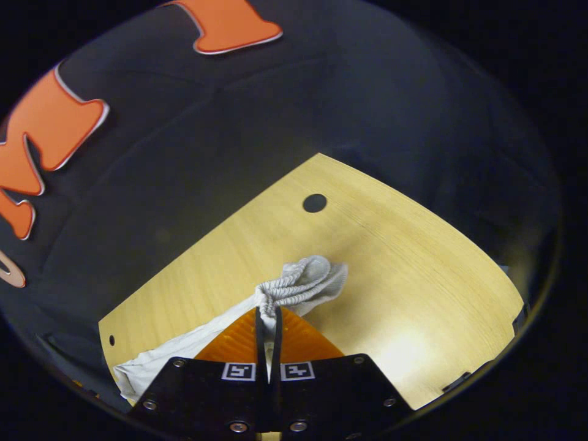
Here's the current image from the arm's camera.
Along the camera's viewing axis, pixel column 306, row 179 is 525 millimetres out.
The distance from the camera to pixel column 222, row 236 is 470 millimetres.
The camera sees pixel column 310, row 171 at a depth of 542 millimetres.
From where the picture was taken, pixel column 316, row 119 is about 447 millimetres away.
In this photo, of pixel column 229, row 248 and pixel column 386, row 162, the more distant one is pixel column 386, row 162.
